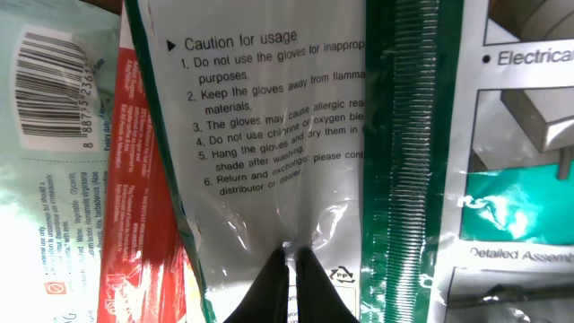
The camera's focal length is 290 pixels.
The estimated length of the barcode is 2.8cm.
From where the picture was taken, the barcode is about 6.8cm away.
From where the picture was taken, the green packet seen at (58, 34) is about 6.8cm away.
